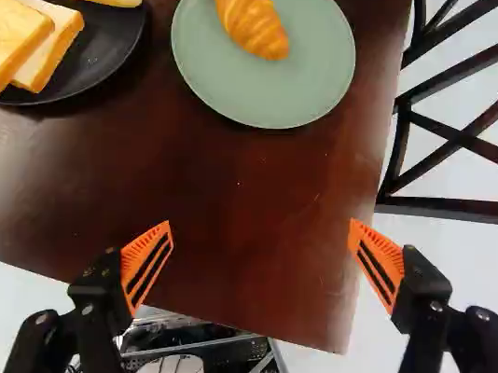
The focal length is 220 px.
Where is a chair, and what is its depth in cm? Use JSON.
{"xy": [475, 132], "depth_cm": 45.0}
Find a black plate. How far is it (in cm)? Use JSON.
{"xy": [126, 51], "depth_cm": 28.0}
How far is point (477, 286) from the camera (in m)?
1.08
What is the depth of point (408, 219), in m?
1.08
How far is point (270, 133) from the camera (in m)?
0.30
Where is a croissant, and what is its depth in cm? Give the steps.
Pixel: (251, 18)
Endpoints: (224, 28), (273, 6)
Apparent size = sqrt((273 - 224)^2 + (28 - 6)^2) = 54 px
True size: about 7.1 cm
Depth = focal length * true size / apparent size = 220 * 7.1 / 54 = 28.9 cm
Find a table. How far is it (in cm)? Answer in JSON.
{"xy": [232, 185], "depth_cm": 28.4}
